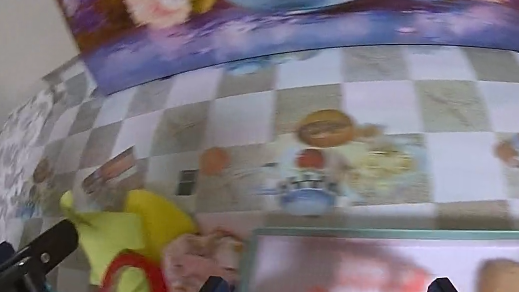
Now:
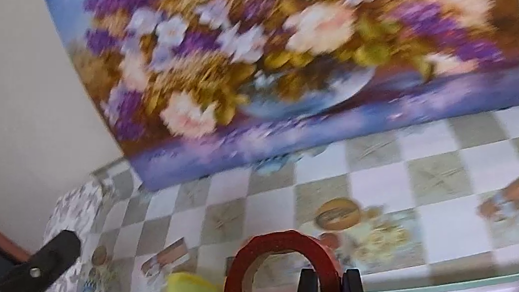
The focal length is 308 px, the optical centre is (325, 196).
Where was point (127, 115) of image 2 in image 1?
[88, 2]
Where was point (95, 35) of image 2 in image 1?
out of view
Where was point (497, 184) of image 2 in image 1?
[516, 126]
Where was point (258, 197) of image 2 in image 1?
[227, 100]
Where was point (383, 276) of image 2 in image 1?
[380, 211]
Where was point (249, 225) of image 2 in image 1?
[213, 133]
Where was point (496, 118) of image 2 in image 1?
[515, 59]
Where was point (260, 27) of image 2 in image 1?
out of view
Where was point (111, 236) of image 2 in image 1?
[55, 147]
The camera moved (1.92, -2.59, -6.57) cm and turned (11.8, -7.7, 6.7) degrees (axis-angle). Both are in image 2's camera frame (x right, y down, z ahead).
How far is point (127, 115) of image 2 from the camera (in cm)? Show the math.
Same point in image 1: (88, 2)
Lens distortion: too large to triangulate
Depth ≈ 36.9 cm
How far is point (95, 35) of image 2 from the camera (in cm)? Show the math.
Same point in image 1: out of view, so can't triangulate
Depth ≈ 28.5 cm
